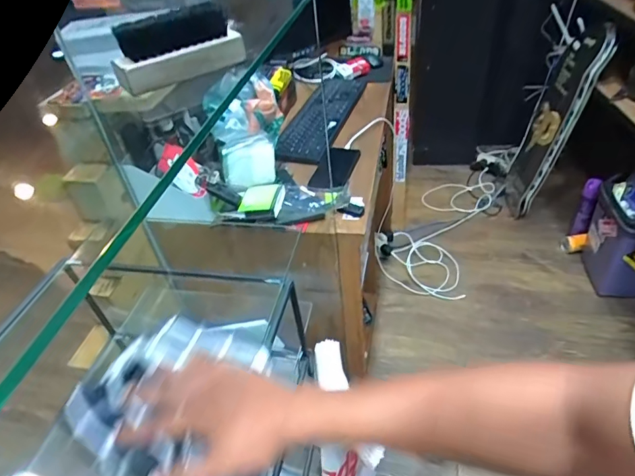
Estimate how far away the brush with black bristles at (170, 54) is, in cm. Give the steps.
Edge pixels: (113, 71), (240, 32)
Physical span ≈ 10.0 cm
Apparent span = √((240 - 113)² + (71 - 32)²) = 133 px
Focal length ≈ 440 px
Depth = focal length × physical span / apparent span = 440 × 10.0 / 133 = 33.1 cm
